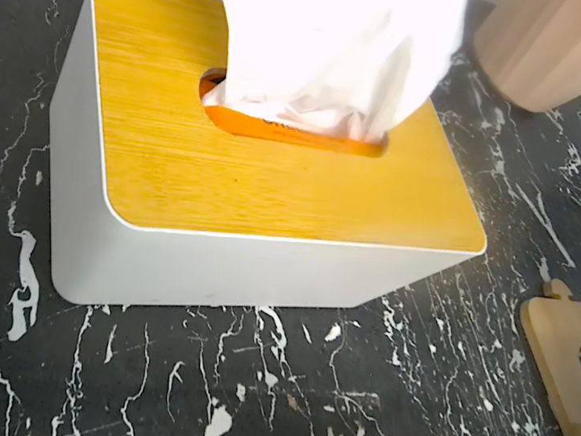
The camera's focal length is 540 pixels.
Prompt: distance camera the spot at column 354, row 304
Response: 36.0 cm

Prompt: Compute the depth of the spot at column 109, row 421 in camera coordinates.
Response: 24.7 cm

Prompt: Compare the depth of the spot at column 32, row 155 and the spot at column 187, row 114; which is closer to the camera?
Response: the spot at column 187, row 114

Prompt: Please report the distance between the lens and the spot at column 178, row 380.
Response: 27.6 cm

